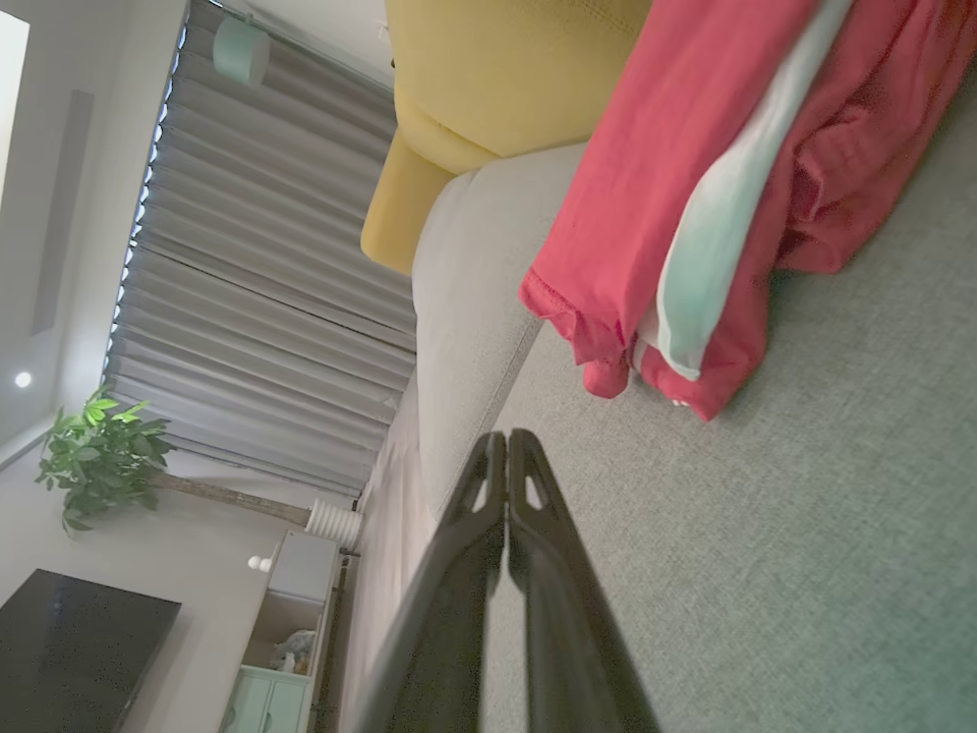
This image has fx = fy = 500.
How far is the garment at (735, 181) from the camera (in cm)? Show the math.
Actual size ≈ 9.3 cm
Opposite edges: (664, 358), (789, 52)
Apparent size = √((789 − 664)² + (358 − 52)²) = 331 px
Distance = focal length × actual size ÷ apparent size = 500 × 9.3 ÷ 331 = 14.0 cm
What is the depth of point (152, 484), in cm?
307.5
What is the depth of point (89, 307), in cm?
321.2
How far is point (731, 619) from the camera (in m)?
0.149
